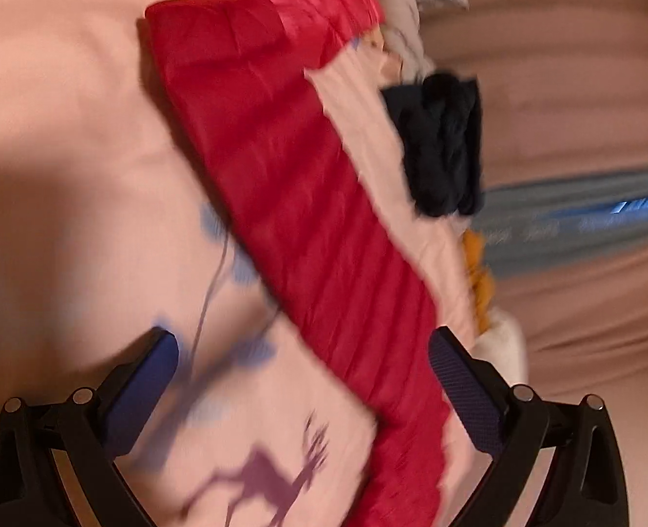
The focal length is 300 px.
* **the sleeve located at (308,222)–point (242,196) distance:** 5.5 centimetres.
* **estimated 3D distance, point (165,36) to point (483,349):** 104.6 centimetres.
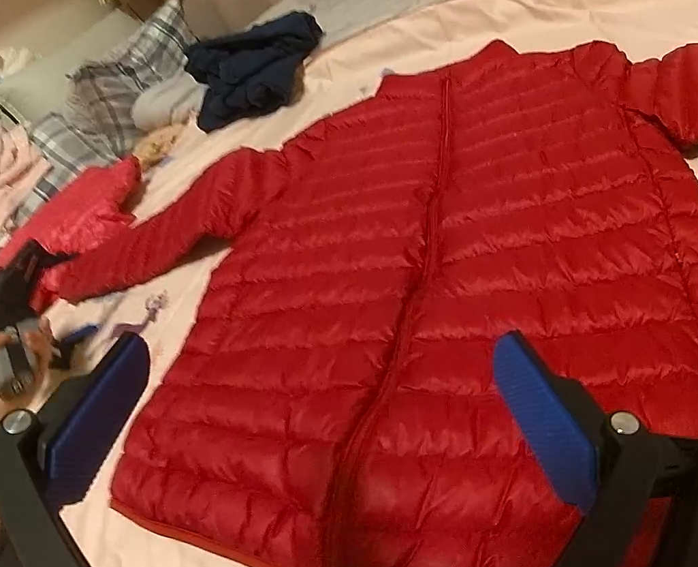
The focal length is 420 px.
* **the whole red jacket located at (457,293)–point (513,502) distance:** 13.1 centimetres.
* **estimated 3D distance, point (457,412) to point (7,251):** 85.8 centimetres.
